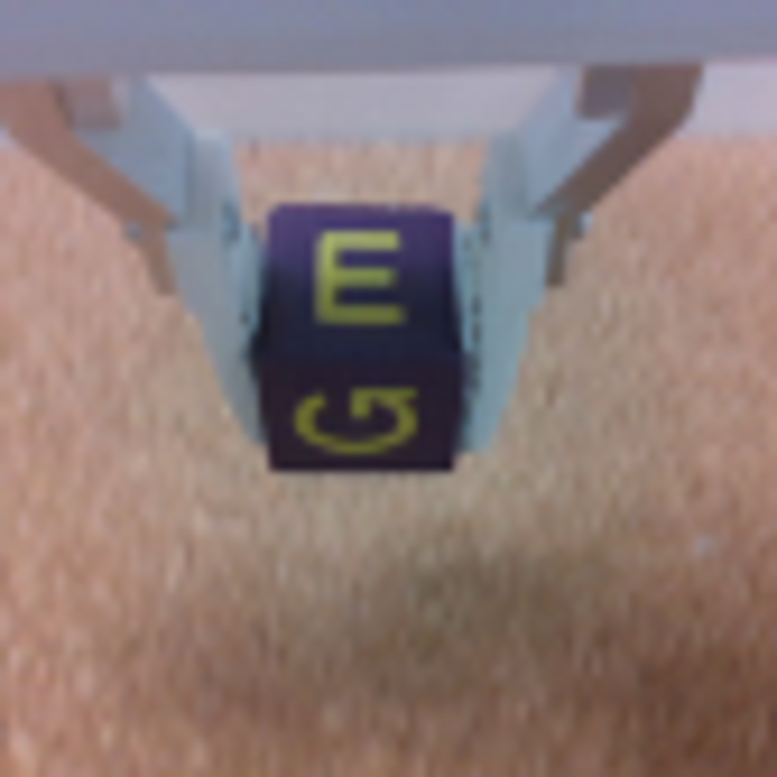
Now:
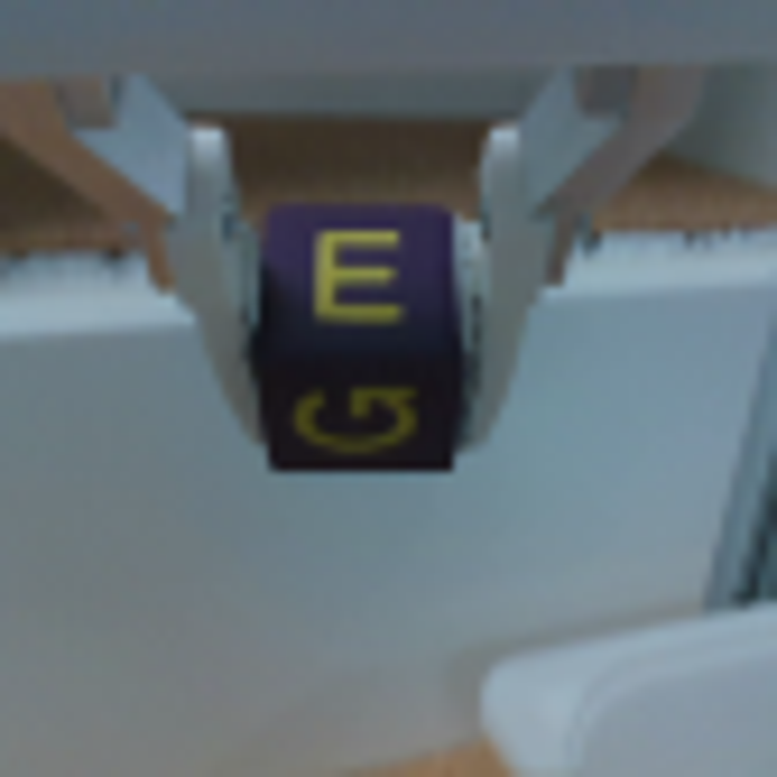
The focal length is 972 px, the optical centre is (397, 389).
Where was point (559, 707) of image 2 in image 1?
out of view
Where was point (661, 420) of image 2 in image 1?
out of view
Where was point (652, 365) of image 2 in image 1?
out of view
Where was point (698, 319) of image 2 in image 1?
out of view
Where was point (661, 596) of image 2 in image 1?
out of view
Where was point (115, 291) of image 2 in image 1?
out of view
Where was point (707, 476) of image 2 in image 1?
out of view
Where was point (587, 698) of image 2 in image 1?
out of view
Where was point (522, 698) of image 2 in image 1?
out of view
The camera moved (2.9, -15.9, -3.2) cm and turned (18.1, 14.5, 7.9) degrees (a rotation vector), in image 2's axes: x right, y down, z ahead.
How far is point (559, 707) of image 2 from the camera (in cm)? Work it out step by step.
Match in image 1: out of view, so can't triangulate
Depth ~ 38.3 cm
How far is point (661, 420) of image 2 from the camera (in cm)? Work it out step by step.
Match in image 1: out of view, so can't triangulate
Depth ~ 45.2 cm
